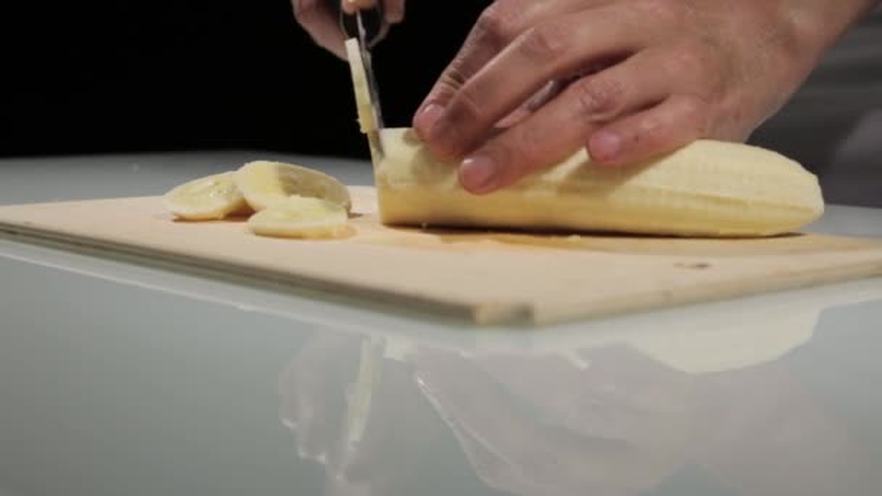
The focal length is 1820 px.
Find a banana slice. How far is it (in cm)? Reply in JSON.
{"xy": [287, 184], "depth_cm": 57.4}
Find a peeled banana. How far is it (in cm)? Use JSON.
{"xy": [598, 192], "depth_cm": 52.6}
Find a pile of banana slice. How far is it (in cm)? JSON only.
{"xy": [269, 200], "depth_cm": 55.5}
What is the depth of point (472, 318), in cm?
42.7
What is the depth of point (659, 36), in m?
0.56
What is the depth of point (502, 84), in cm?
53.1
